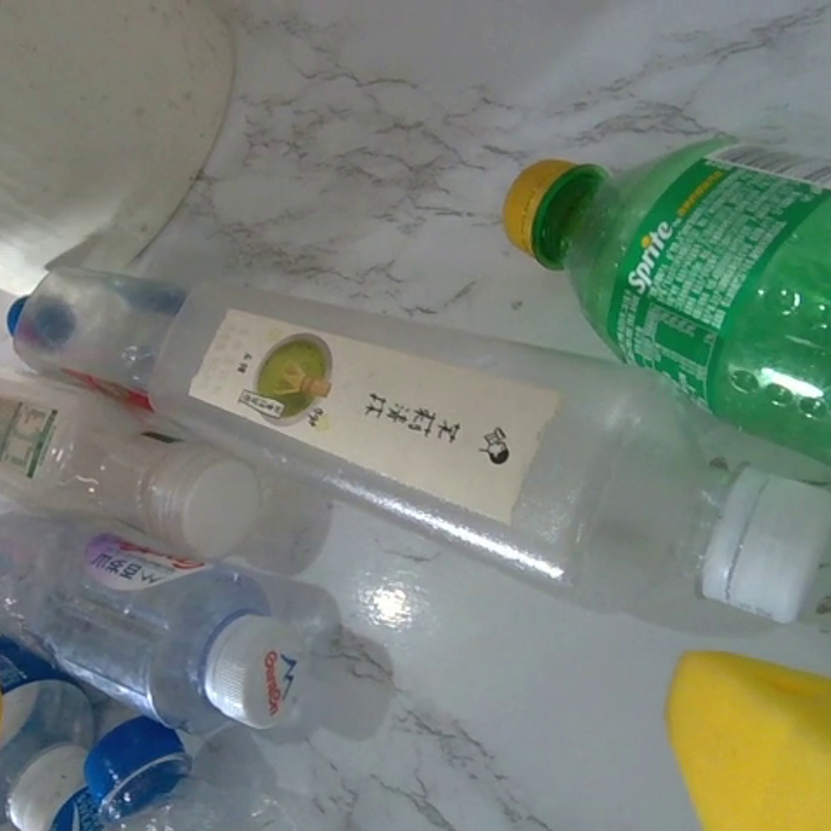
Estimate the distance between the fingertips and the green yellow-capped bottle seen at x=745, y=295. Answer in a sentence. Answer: The separation between the fingertips and the green yellow-capped bottle seen at x=745, y=295 measures 11.5 centimeters.
